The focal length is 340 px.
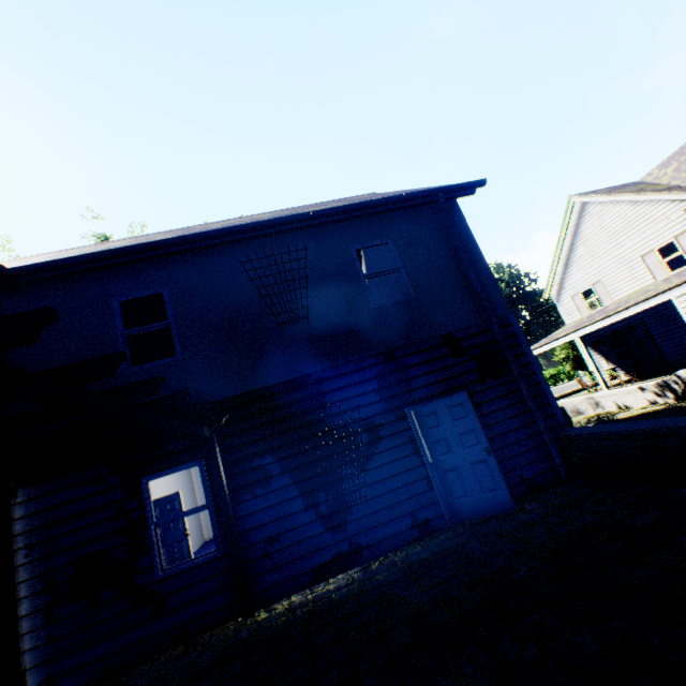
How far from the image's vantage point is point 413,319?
7504mm

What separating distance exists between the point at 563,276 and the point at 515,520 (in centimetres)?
2283

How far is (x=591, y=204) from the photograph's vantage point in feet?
66.6

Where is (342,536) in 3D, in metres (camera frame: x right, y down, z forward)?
(-0.01, 3.40, 6.03)

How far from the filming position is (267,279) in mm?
7324

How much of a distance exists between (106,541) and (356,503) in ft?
13.6

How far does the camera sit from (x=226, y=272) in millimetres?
7281

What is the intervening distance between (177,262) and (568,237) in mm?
24121

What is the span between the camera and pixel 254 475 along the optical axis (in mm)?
6148

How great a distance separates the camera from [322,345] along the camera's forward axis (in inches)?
278

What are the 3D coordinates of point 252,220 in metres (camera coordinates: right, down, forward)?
(-2.46, -3.34, 9.33)

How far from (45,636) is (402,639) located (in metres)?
5.44

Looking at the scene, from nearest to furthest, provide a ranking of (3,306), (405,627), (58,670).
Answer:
(405,627)
(58,670)
(3,306)

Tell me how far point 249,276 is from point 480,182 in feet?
19.8

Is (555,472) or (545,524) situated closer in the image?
(545,524)

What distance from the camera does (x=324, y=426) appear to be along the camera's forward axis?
657 cm

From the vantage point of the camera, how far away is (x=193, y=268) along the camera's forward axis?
7211 mm

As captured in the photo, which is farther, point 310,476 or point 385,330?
point 385,330

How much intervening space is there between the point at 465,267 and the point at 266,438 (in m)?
5.79

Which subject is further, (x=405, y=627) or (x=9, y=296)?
(x=9, y=296)

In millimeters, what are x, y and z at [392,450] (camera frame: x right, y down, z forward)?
(958, 2070, 6590)

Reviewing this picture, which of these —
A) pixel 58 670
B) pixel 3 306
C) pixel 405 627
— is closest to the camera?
pixel 405 627

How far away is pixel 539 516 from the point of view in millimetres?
5441
